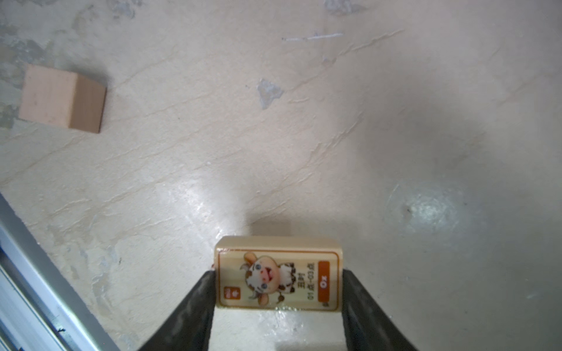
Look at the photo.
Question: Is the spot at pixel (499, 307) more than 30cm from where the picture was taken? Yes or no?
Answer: No.

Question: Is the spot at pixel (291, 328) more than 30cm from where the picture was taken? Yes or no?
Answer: No.

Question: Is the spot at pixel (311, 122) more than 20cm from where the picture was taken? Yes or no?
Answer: No.

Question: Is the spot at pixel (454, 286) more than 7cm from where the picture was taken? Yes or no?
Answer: Yes.

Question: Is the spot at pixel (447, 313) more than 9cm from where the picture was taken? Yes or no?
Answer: Yes.

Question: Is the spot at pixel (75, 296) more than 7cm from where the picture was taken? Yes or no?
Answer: Yes.

